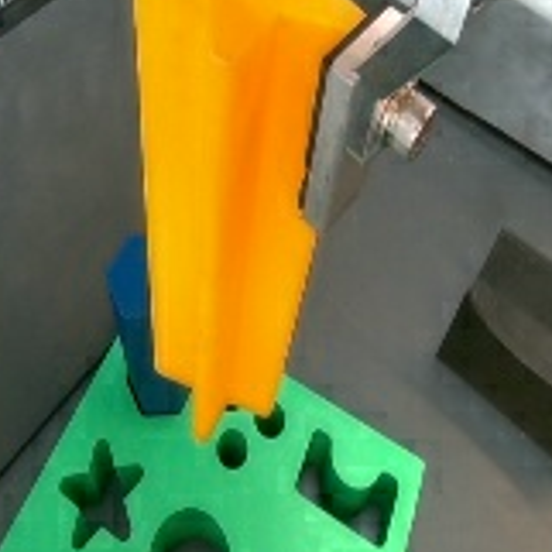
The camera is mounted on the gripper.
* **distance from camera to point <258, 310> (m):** 0.19
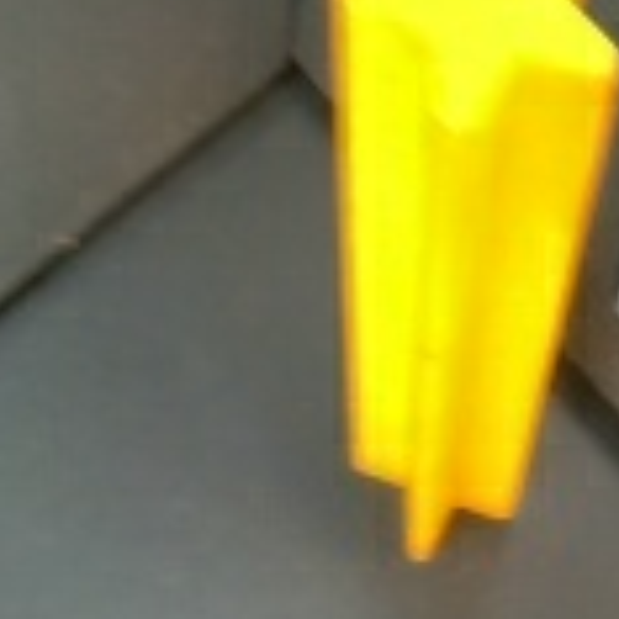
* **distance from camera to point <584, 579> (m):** 0.26
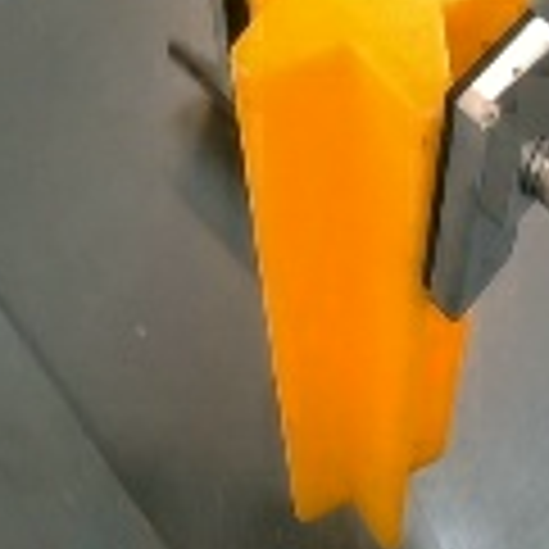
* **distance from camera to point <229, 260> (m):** 0.34
